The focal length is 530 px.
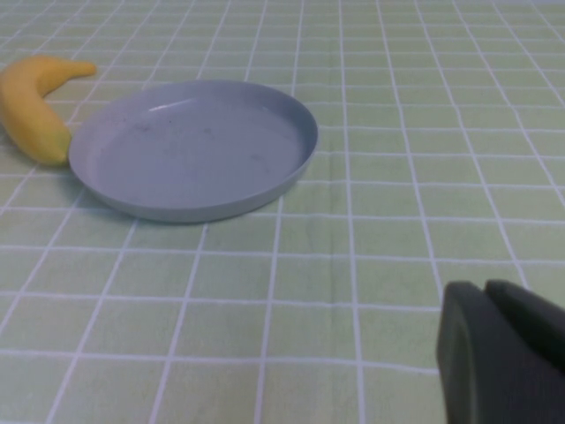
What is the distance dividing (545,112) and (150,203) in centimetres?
34.9

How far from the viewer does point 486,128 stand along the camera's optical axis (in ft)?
1.490

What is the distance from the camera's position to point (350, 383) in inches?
10.65

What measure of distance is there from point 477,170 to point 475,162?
0.011 metres

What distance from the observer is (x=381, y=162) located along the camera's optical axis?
0.417 meters

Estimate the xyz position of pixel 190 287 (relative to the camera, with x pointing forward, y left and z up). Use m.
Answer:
(0.320, 0.054, -0.038)

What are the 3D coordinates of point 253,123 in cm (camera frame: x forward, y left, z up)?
(45.9, 2.3, 8.6)

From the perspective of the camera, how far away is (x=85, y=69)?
0.541 meters

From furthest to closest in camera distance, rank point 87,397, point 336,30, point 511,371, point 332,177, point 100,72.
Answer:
point 336,30 → point 100,72 → point 332,177 → point 87,397 → point 511,371

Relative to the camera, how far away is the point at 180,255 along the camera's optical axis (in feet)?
1.115

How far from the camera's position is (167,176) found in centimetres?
40.2

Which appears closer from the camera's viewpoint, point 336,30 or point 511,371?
point 511,371

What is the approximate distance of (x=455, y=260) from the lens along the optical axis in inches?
13.20

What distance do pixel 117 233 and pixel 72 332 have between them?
0.262ft

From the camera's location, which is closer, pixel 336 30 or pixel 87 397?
pixel 87 397

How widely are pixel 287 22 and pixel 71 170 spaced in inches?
14.14

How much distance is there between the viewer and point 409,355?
283 millimetres

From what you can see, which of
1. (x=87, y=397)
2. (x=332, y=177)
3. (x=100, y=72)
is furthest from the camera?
(x=100, y=72)

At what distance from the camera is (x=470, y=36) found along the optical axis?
0.611m

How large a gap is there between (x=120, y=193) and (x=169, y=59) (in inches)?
9.68

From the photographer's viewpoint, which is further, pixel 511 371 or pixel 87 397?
pixel 87 397

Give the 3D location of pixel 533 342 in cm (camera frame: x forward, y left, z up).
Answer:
(9.0, -4.2, -2.0)

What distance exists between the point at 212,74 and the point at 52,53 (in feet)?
0.623
